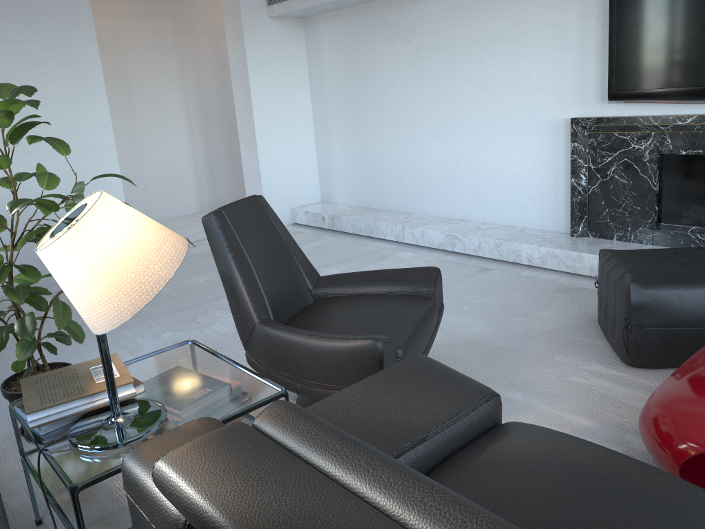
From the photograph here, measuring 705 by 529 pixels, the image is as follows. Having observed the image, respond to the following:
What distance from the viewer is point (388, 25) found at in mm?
4898

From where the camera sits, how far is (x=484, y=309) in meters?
3.29

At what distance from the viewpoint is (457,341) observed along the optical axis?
114 inches

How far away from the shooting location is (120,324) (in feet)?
4.64

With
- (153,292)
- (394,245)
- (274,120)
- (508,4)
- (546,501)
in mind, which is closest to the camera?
(546,501)

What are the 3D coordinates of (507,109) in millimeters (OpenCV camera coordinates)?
(1078, -908, 4237)

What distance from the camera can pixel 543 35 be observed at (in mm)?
3917

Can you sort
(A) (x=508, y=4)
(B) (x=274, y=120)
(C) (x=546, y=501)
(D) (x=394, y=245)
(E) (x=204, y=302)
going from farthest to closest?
(B) (x=274, y=120)
(D) (x=394, y=245)
(A) (x=508, y=4)
(E) (x=204, y=302)
(C) (x=546, y=501)

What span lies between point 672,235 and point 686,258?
1.00m

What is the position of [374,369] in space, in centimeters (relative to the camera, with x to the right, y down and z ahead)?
(7, 41, 192)

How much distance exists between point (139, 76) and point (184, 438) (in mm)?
5803

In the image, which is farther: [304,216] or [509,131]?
[304,216]

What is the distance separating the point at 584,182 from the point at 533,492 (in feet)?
9.72

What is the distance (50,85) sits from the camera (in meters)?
4.35

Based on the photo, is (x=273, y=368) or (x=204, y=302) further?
(x=204, y=302)

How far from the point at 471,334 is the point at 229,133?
4.90 meters

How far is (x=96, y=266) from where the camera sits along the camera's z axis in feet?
4.51

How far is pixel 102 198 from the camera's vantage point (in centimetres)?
142

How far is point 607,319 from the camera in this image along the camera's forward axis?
2750mm

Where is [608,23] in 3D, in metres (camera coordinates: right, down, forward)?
(1.46, -1.23, 3.47)

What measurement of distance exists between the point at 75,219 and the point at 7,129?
3377mm

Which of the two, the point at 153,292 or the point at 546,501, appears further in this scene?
the point at 153,292

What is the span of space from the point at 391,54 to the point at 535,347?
2987 millimetres
